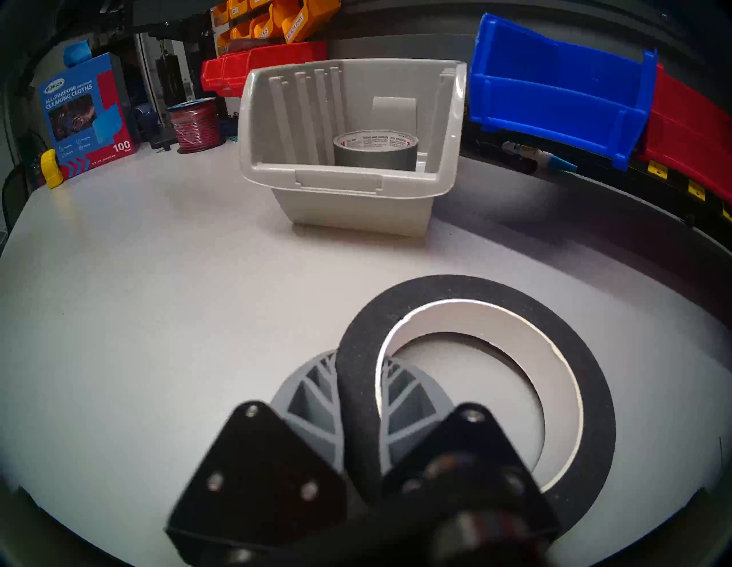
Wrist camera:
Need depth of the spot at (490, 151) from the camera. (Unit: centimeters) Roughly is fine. Around 39 cm.
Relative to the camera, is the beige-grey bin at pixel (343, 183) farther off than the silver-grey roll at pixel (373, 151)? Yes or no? No.
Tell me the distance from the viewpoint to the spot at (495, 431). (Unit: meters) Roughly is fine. About 0.06 m from the camera.
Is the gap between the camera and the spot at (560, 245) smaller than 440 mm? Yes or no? Yes.
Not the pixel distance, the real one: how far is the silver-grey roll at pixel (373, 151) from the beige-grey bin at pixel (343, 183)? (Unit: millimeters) Around 90 mm, point to point.
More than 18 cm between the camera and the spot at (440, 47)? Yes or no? Yes.
